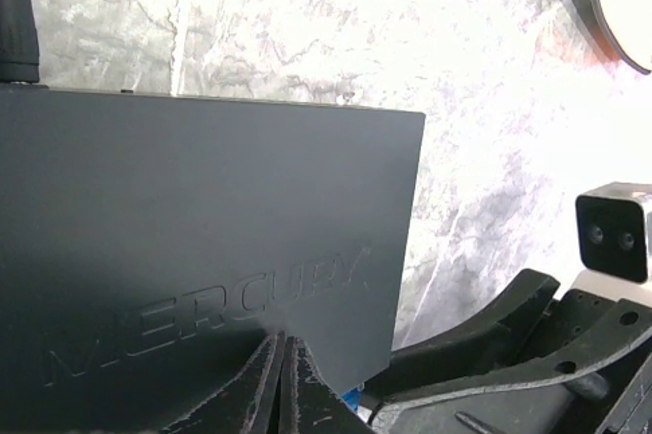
* **tool tip to the black plug at (x=10, y=42) along axis (mm):** 17
* **the black plug at (x=10, y=42) offset from gripper (L/R) (mm):** left: 51
